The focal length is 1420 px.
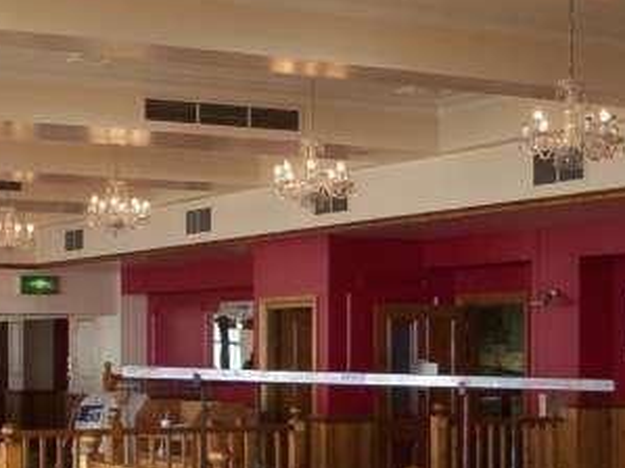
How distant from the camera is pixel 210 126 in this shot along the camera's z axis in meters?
9.52

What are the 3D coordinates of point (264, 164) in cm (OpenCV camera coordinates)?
(-41, -60, 1250)

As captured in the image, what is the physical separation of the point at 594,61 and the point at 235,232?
5992mm

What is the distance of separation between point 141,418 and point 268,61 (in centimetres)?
804

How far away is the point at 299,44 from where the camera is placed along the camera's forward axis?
7.26m

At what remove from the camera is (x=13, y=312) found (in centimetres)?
1732

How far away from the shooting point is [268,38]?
7.21 meters

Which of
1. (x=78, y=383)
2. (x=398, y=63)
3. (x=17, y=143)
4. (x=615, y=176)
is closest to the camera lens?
(x=398, y=63)

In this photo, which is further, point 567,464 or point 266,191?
point 266,191

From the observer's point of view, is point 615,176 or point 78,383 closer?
point 615,176

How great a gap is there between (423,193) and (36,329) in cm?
908

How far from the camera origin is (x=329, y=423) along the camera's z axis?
1197 cm

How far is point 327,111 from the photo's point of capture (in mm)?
10101

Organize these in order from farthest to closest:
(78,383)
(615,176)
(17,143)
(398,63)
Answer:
(78,383) > (17,143) > (615,176) > (398,63)

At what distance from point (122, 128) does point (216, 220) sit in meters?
4.61

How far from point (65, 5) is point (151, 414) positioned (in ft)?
27.8

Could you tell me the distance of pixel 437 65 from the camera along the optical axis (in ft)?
24.8

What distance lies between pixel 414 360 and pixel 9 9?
22.6ft

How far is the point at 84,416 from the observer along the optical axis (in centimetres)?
1643

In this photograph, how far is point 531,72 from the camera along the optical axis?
25.5ft

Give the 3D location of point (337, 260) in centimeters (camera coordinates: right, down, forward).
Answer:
(23, 23, 1271)

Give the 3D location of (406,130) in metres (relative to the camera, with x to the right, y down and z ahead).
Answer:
(0.70, -0.76, 10.54)

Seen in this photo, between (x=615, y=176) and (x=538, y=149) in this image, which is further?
(x=615, y=176)
